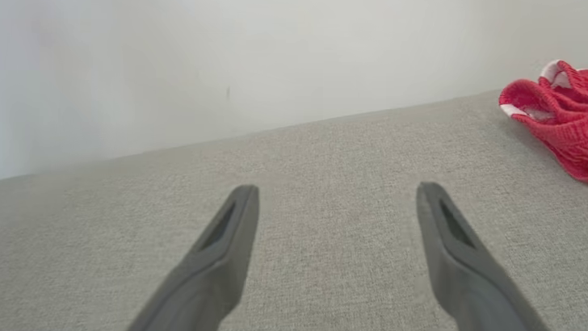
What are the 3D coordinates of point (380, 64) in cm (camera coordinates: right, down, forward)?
(12.0, -14.1, 54.5)

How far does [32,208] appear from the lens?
0.377 m

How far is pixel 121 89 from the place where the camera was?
591 mm

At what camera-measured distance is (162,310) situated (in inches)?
2.88

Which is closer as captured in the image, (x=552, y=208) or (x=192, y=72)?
(x=552, y=208)

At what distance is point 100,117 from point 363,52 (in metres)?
0.389

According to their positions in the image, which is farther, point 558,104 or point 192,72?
point 192,72

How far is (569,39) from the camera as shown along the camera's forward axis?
0.504m

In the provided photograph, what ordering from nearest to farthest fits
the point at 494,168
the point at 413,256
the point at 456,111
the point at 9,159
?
the point at 413,256, the point at 494,168, the point at 456,111, the point at 9,159

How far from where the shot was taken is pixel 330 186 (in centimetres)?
29.9

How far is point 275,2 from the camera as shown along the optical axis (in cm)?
52.1

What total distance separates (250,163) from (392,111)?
16.5 cm

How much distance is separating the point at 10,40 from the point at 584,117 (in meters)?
0.666

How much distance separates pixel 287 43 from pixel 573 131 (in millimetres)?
392

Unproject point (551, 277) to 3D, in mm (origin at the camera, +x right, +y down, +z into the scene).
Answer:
(134, 58, 185)

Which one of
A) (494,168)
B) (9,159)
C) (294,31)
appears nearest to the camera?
(494,168)

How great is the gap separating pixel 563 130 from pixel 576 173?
0.033 metres

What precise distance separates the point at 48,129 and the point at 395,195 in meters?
0.561

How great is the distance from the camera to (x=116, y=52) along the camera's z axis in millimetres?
568

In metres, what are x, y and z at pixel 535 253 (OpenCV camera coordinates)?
(0.134, 0.048, 0.200)

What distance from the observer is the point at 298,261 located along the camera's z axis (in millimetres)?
238

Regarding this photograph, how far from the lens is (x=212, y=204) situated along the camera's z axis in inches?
12.33

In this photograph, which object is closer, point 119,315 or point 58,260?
point 119,315
